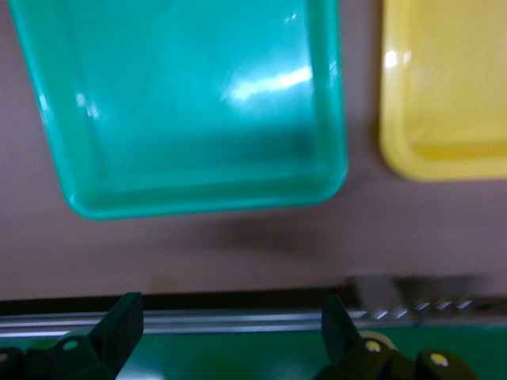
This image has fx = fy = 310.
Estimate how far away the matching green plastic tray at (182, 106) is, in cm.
25.8
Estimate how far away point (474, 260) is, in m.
0.27
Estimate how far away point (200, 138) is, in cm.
27.3
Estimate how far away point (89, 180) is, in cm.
29.1
